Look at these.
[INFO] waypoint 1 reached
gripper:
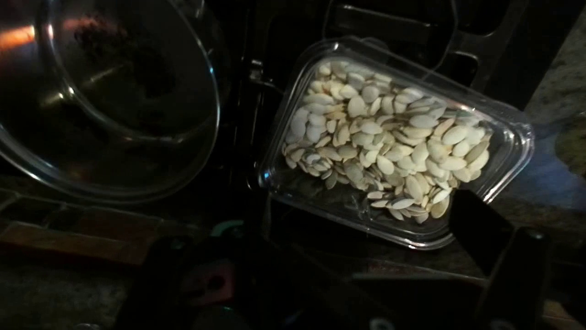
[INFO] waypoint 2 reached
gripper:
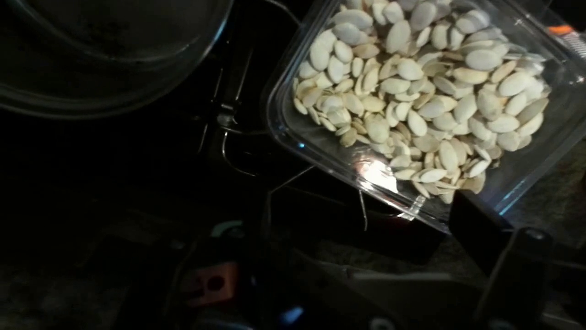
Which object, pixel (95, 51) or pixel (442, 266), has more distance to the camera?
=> Pixel (442, 266)
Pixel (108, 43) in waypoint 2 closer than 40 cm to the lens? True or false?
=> True
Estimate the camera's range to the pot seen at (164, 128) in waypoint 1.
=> 32.8 cm
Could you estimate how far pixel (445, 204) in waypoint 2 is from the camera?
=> 25.5 cm
